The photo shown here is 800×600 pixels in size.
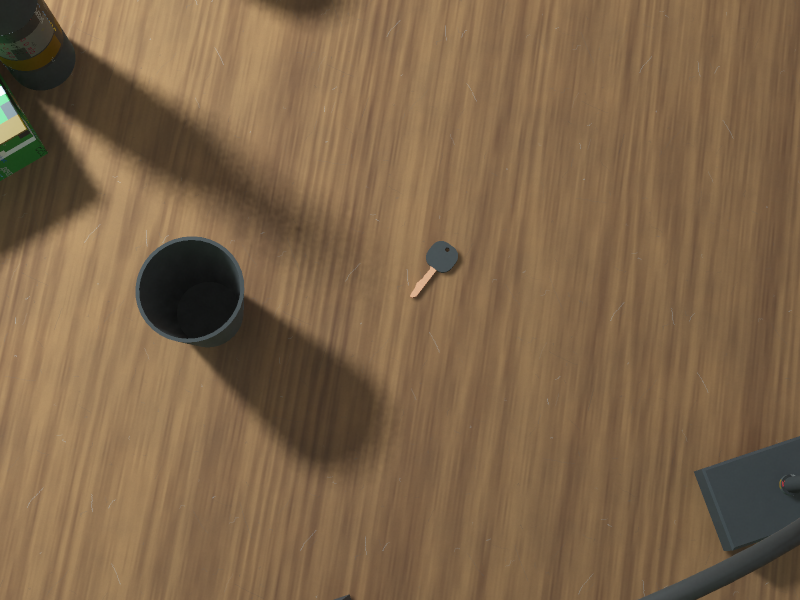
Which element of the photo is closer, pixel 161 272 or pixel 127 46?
pixel 161 272

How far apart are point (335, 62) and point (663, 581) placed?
53.6 centimetres

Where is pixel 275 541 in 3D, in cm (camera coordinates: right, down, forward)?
(-10.4, 20.1, 97.6)

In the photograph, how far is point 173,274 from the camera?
978mm

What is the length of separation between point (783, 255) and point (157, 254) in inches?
21.17

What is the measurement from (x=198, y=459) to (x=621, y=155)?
45.7cm

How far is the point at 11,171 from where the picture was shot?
103.9 cm

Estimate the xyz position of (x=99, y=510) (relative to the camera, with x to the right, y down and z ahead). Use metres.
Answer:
(-0.251, 0.176, 0.982)

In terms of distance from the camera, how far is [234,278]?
96.8 centimetres

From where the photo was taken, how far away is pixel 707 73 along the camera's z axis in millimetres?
1065

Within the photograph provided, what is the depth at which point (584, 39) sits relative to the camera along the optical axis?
1.072 metres

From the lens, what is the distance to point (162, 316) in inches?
38.18

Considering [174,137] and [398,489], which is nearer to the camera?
[398,489]

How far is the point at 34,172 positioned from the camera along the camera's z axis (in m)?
1.045

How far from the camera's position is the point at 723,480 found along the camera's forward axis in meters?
0.957

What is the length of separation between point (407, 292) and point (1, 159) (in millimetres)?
368
